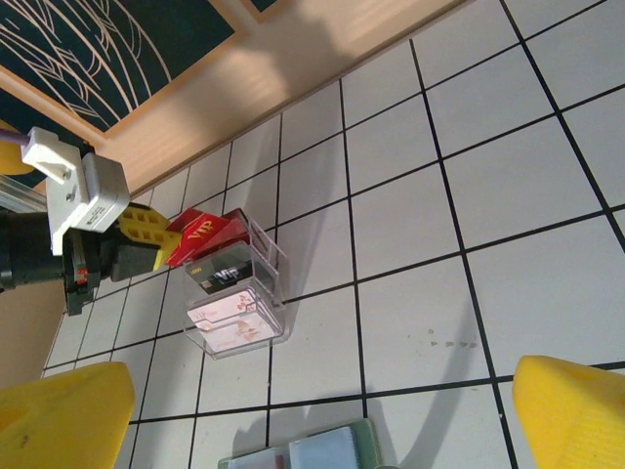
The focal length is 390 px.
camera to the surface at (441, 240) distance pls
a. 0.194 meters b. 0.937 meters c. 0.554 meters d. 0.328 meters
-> d
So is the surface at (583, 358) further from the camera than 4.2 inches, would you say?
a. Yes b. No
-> a
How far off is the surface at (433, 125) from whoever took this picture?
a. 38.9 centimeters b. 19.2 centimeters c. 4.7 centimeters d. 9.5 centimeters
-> a
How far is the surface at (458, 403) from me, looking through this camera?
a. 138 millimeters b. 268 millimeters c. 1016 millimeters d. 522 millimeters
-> b
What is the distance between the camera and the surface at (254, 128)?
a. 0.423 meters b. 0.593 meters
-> b
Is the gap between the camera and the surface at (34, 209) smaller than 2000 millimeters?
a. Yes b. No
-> a
